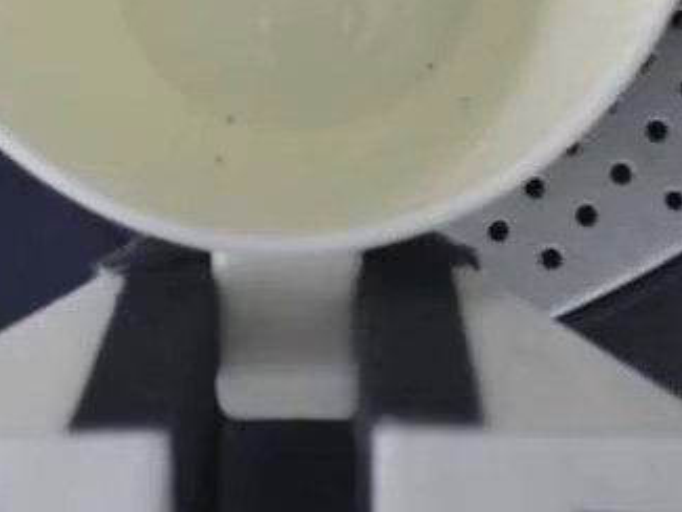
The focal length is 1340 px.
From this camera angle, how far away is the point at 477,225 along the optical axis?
0.697 feet

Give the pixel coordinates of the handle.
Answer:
[286, 334]

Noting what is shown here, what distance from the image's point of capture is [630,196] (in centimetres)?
21.3

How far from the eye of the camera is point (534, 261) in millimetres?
211

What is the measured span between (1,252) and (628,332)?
116 millimetres

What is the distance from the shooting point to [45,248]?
0.244 meters

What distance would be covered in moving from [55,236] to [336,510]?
0.072 metres

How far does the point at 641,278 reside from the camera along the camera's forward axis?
212 millimetres

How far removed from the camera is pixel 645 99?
21.4 centimetres

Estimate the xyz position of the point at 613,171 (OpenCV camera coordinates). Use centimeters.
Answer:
(4.3, -1.4, 21.6)

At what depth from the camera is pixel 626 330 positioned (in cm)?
24.6

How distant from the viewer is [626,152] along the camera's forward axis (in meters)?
0.213

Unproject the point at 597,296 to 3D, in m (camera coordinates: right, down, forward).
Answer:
(0.040, 0.006, 0.212)
